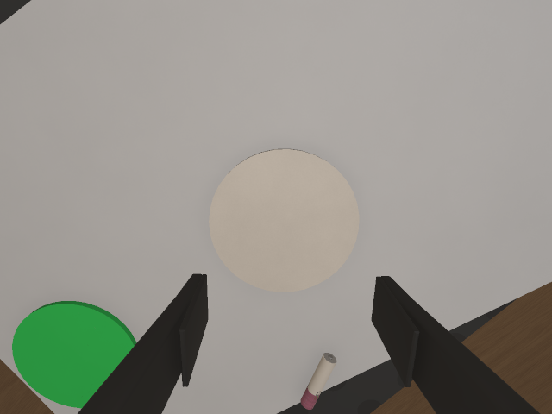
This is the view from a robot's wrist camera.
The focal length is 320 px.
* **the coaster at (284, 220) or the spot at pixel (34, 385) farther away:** the spot at pixel (34, 385)
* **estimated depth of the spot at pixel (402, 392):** 129.2 cm
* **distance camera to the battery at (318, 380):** 22.8 cm
